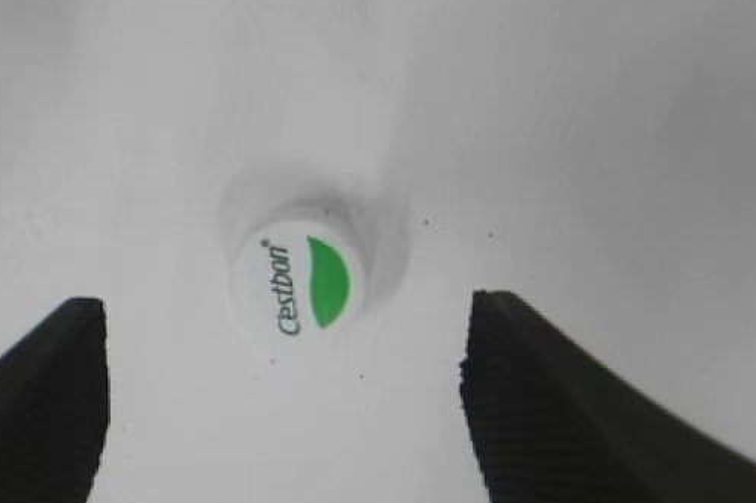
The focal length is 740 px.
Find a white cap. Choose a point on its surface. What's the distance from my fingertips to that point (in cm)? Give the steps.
Where the fingertips would meet: at (289, 350), depth ~ 12.1 cm
White cap: at (297, 271), depth ~ 16.8 cm
Ahead = object depth - fingertip depth = 16.8 - 12.1 = 4.7 cm
Right of the fingertips ~ 0.2 cm
Down from the fingertips ~ -0.8 cm
Distance = sqrt(ahead**2 + right**2 + down**2) = sqrt(4.7**2 + 0.2**2 + (-0.8)**2) = 4.8 cm
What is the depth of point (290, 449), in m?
0.18
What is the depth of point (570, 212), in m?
0.16
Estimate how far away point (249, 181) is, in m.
0.17
